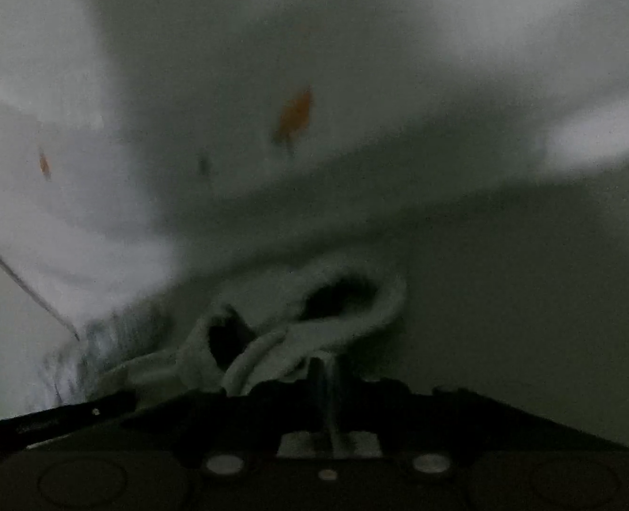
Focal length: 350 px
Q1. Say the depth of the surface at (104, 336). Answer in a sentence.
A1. The estimated depth of the surface at (104, 336) from the camera is 49.3 centimeters.

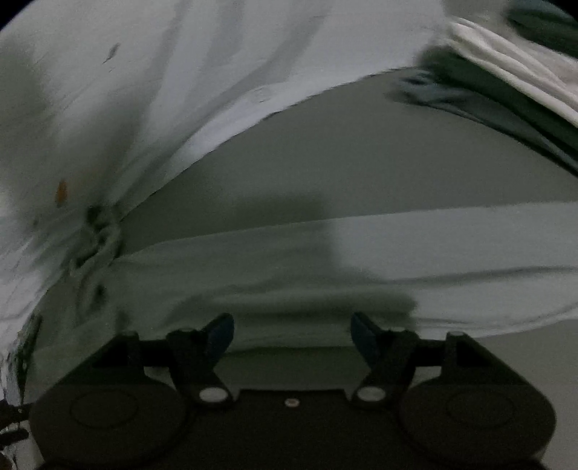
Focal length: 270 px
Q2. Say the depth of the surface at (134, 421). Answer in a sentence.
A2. The estimated depth of the surface at (134, 421) from the camera is 4.1 centimeters.

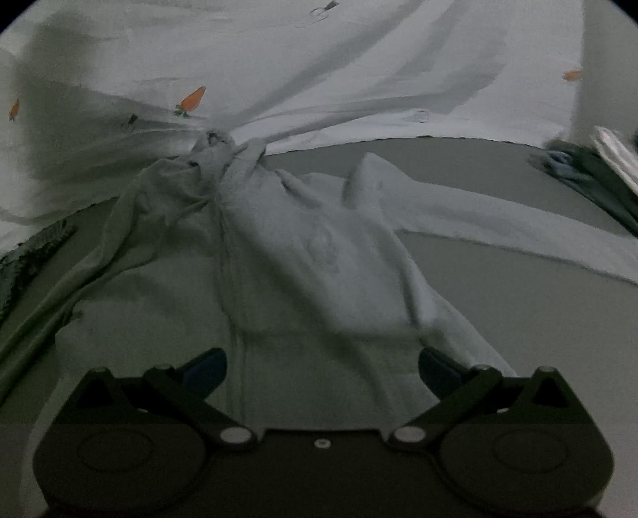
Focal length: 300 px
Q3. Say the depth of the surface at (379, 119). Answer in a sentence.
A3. The estimated depth of the surface at (379, 119) from the camera is 47.9 centimeters.

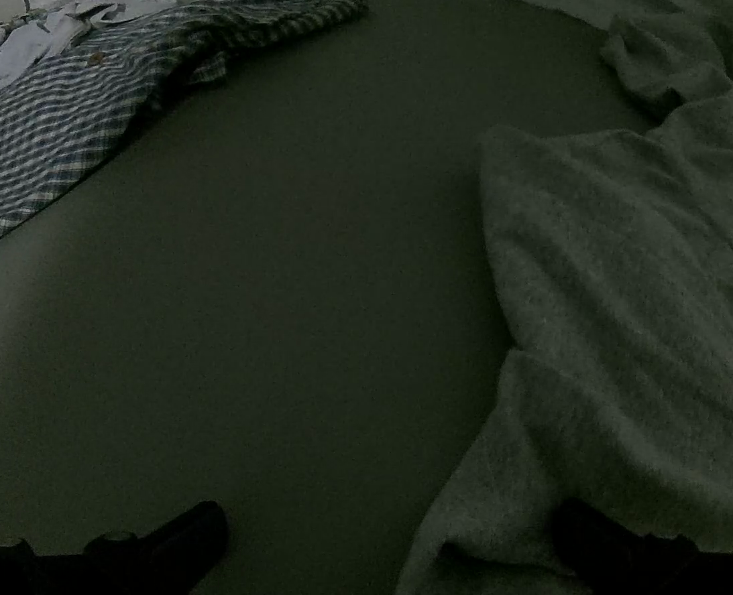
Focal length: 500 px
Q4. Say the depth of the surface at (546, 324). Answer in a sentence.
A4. The estimated depth of the surface at (546, 324) from the camera is 15.3 centimeters.

